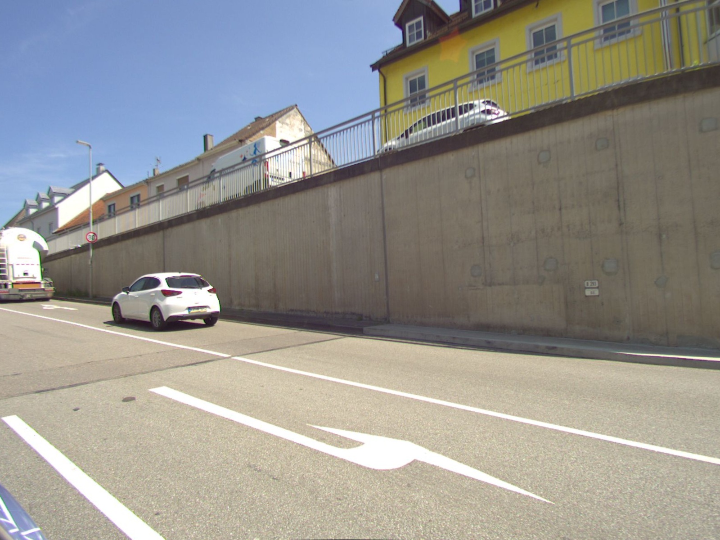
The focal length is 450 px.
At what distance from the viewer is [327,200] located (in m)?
12.9

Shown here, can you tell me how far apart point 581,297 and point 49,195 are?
2304 inches

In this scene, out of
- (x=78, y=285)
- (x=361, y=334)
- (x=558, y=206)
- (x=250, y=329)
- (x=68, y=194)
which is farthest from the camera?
(x=68, y=194)

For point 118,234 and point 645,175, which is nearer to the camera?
point 645,175

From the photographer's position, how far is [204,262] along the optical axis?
17.1 m

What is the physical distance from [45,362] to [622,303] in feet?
34.5

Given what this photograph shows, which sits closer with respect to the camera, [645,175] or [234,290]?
[645,175]

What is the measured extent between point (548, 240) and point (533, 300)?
1.21 metres

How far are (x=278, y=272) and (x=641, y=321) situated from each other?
32.1 ft

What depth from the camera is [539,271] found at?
9.12m

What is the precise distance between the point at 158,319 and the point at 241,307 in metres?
4.17

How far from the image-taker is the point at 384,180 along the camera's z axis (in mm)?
11550

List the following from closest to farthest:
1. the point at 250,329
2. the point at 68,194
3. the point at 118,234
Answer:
1. the point at 250,329
2. the point at 118,234
3. the point at 68,194

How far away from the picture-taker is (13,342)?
10.5m

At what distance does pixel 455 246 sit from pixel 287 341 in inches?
174

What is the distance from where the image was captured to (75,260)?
86.7 ft

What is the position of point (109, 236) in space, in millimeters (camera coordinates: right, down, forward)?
(-13251, -1734, 23440)

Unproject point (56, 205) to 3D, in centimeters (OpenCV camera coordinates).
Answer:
(-3434, -710, 5003)

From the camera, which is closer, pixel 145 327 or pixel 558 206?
pixel 558 206

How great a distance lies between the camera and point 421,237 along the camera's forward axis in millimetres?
10822

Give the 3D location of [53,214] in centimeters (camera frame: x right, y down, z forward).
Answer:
(-3466, -604, 4993)

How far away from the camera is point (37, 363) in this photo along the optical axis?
7.94 metres

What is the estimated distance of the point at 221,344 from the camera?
33.2ft
